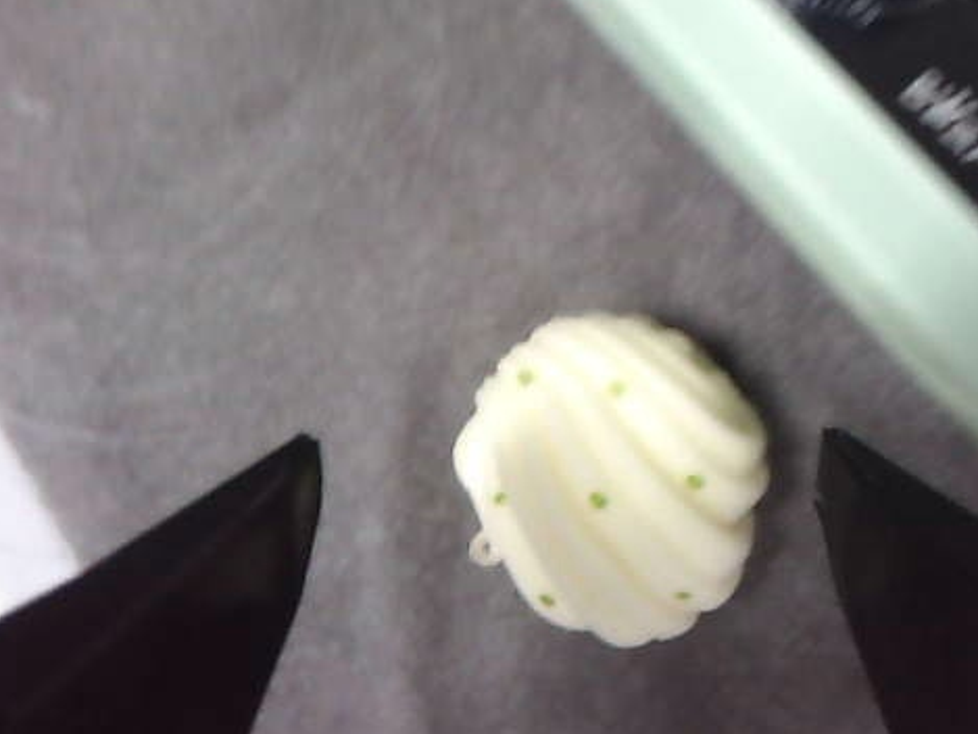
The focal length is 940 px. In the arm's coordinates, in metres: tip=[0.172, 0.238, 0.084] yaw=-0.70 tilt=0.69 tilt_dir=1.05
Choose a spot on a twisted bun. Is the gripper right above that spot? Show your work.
Twisted bun: pixel (614, 476)
Where the gripper would land: (600, 478)
Gap right in the picture: about 0.002 m
Gap up in the picture: about 0.001 m
Picture right, in the arm's axes = (cos(yaw), sin(yaw)) = (cos(-0.70), sin(-0.70)) = (0.765, -0.644)
Picture up, in the arm's axes = (-sin(yaw), cos(yaw)) = (0.644, 0.765)
Move = gap right * picture right + gap up * picture up = 0.002 * (0.765, -0.644) + 0.001 * (0.644, 0.765) = (0.002, -0.001) m
Target = tip + move = (0.172, 0.238) + (0.002, -0.001) = (0.174, 0.237) m
Distance to move = sqrt(0.002^2 + (-0.001)^2) = 0.002 m
Lined up (within 0.02 m)? 0.002 < 0.02, so yes
